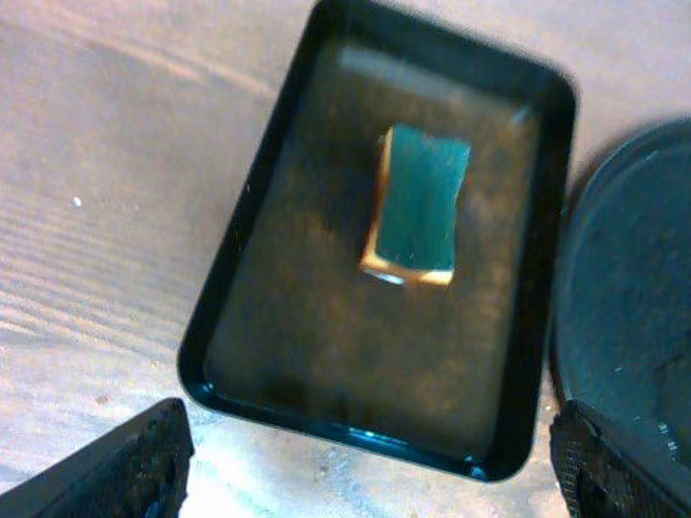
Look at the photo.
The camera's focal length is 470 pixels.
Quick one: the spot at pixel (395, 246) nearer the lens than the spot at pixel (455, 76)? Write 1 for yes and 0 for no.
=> 1
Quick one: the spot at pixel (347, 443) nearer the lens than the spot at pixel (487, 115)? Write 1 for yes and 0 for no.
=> 1
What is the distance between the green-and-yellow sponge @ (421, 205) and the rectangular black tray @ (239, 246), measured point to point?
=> 110 mm
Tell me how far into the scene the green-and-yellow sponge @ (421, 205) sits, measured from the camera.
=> 278 mm
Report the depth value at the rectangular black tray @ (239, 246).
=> 277 mm
